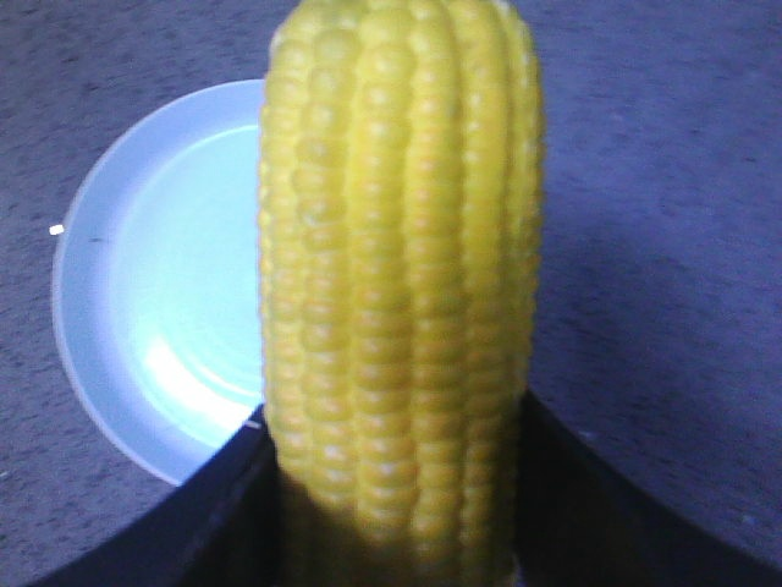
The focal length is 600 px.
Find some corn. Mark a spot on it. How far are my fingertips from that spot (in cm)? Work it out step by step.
Where the fingertips would meet: at (402, 444), depth ≈ 11.7 cm
Corn: at (403, 119), depth ≈ 7.9 cm
Ahead = object depth - fingertip depth = 7.9 - 11.7 = -3.8 cm
Right of the fingertips ≈ -0.1 cm
Down from the fingertips ≈ -5.3 cm
Total distance = √(ahead² + right² + down²) = √((-3.8)² + (-0.1)² + (-5.3)²) = 6.5 cm
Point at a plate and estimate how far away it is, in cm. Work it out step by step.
Pixel: (155, 280)
Opposite edges: (157, 475), (158, 110)
Size in the image = √((158 - 157)² + (475 - 110)²) = 365 px
Physical size ≈ 16.0 cm
Depth = focal length · physical size / size in the image = 600 · 16.0 / 365 = 26.3 cm
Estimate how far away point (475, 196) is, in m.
0.082
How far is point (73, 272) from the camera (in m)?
0.271
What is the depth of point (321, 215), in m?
0.082
